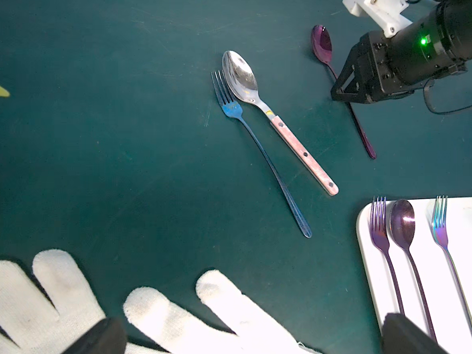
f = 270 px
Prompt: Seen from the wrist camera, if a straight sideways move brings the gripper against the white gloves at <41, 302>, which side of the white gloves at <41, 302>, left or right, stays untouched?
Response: Left

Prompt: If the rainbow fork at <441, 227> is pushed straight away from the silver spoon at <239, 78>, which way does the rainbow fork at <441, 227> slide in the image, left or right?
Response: Right

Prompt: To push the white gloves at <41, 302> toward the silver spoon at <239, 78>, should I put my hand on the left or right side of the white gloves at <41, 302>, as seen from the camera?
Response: Left

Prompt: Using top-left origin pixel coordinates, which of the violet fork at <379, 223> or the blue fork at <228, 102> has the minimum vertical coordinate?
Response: The blue fork

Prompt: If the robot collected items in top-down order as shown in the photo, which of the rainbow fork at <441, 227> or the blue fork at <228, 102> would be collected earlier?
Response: The blue fork

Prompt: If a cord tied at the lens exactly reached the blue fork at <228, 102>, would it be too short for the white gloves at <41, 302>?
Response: No

